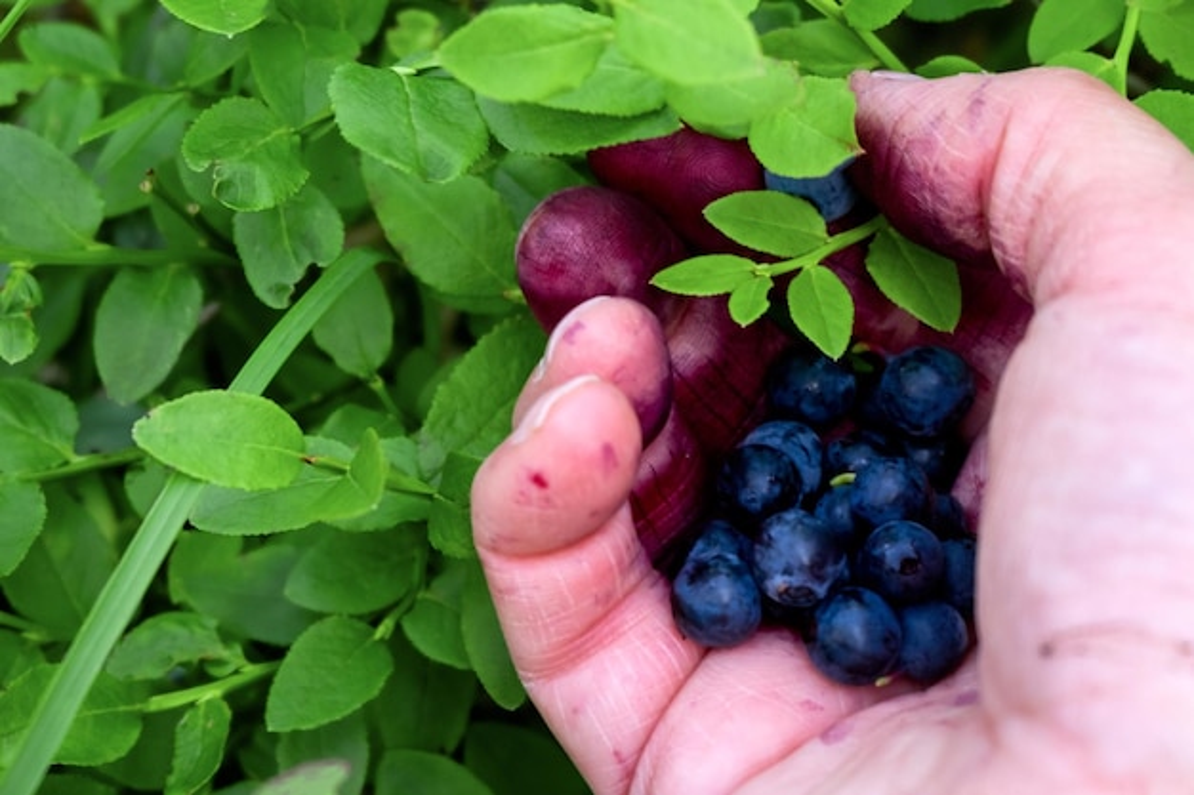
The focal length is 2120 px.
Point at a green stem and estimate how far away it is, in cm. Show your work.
Location: (210, 689)
Opposite edges: (142, 710), (279, 664)
Span in the image = √((279 - 142)² + (710 - 664)²) = 145 px
Physical span ≈ 1.4 cm
Depth = focal length · physical span / span in the image = 2120 · 1.4 / 145 = 20.5 cm
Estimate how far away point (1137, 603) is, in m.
0.169
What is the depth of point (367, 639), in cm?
21.3
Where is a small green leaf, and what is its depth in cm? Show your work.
Location: (569, 128)
Opposite edges: (489, 126), (678, 128)
Span in the image = √((678 - 489)² + (128 - 126)²) = 189 px
Physical span ≈ 1.7 cm
Depth = focal length · physical span / span in the image = 2120 · 1.7 / 189 = 19.1 cm
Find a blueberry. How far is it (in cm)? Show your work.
Location: (716, 590)
Opposite edges: (716, 645), (718, 523)
Span in the image = √((718 - 716)² + (645 - 523)²) = 122 px
Physical span ≈ 1.1 cm
Depth = focal length · physical span / span in the image = 2120 · 1.1 / 122 = 19.1 cm
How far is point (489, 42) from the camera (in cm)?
16.4
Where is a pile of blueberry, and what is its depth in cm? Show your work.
Location: (844, 517)
Opposite edges: (813, 662), (897, 353)
Span in the image = √((897 - 813)² + (662 - 353)²) = 320 px
Physical span ≈ 3.0 cm
Depth = focal length · physical span / span in the image = 2120 · 3.0 / 320 = 19.9 cm
